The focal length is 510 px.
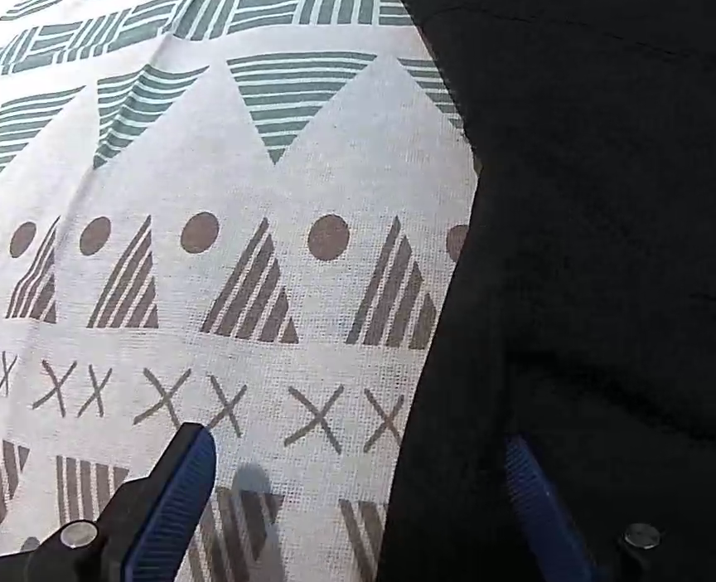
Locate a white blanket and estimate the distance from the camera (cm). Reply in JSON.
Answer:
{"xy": [93, 204], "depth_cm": 18.0}

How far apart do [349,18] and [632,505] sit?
229 millimetres

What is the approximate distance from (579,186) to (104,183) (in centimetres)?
17.5

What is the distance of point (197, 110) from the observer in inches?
7.80

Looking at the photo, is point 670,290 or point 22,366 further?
point 22,366

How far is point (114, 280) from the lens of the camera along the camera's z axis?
0.160 m

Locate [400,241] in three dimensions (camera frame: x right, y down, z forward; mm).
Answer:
(13, -15, 160)

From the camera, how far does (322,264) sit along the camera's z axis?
0.520 feet

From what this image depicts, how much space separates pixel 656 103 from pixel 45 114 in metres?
0.281

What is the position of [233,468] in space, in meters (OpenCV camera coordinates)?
(-0.033, 0.047, 0.127)

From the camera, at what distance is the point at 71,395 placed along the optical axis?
0.462 feet

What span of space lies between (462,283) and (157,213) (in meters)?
0.111

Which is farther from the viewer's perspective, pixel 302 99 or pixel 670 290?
pixel 302 99

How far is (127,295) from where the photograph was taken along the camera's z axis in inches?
6.19

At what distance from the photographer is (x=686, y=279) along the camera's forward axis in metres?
0.125

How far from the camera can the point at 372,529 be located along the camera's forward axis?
0.385 ft

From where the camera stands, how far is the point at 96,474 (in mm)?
127

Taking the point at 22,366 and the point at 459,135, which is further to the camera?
the point at 459,135
